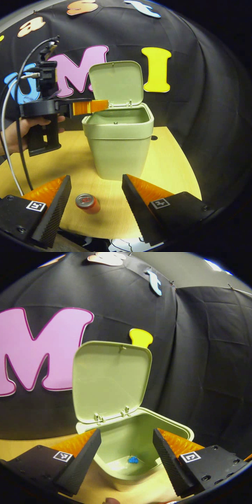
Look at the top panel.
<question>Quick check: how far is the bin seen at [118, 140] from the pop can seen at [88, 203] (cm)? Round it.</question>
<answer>About 20 centimeters.</answer>
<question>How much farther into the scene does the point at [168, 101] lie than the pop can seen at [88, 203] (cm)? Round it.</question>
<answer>About 41 centimeters.</answer>
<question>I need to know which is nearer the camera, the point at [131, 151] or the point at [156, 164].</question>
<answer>The point at [131, 151].</answer>
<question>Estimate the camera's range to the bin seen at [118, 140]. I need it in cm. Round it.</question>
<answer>About 28 centimeters.</answer>
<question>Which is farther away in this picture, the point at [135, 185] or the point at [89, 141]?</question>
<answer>The point at [89, 141].</answer>
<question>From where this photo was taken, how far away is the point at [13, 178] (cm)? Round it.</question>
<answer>About 28 centimeters.</answer>
